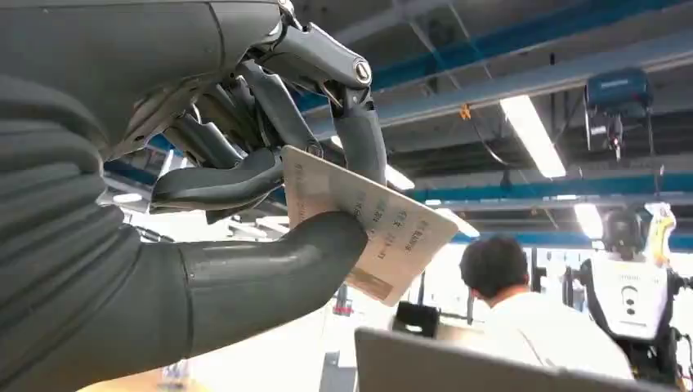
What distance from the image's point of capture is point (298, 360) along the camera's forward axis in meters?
0.58

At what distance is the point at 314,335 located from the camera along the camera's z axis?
60.7 centimetres
